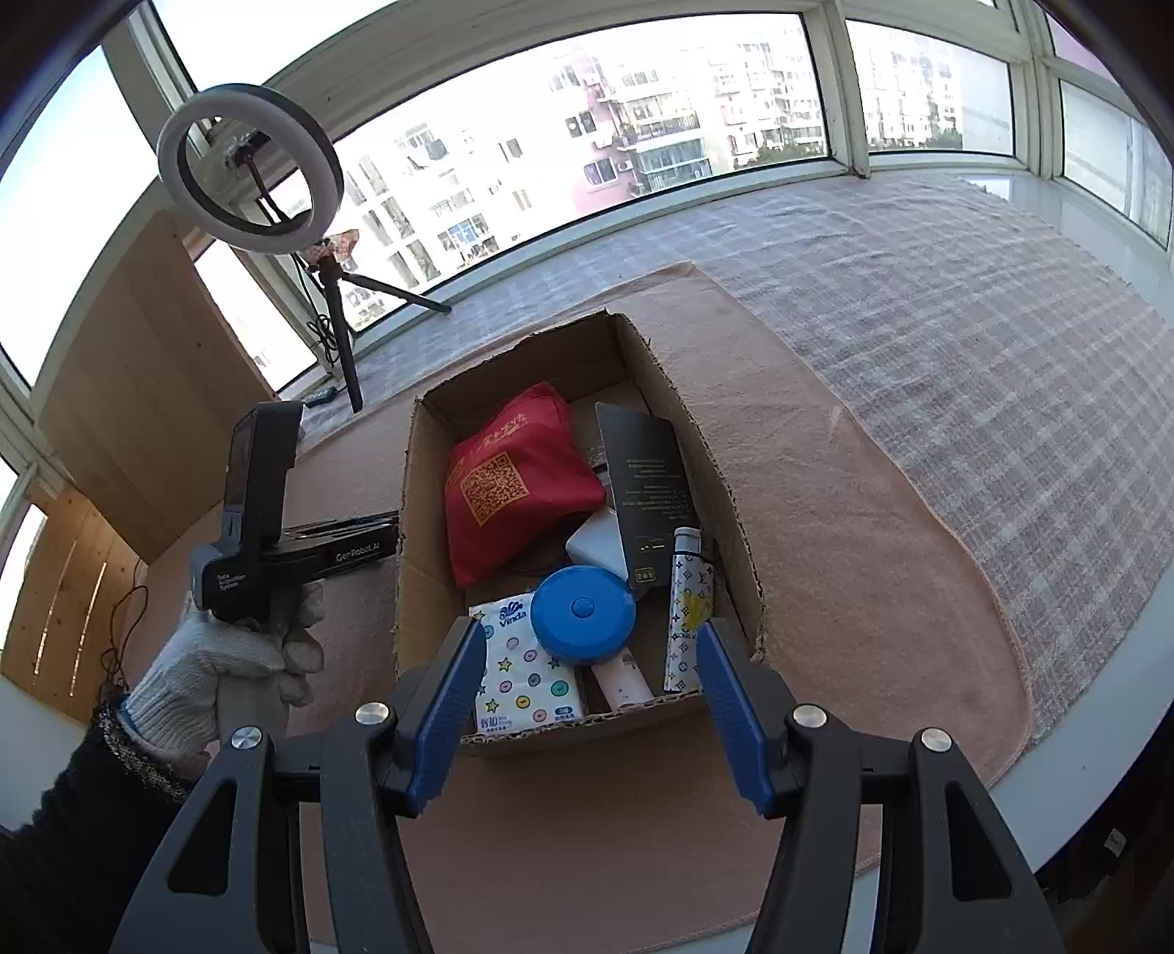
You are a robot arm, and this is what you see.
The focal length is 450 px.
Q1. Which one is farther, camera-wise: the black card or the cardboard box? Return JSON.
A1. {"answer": "cardboard box"}

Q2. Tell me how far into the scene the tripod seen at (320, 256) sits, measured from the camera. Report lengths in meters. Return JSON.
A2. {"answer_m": 0.393}

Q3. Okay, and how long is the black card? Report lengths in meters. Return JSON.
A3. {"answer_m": 0.095}

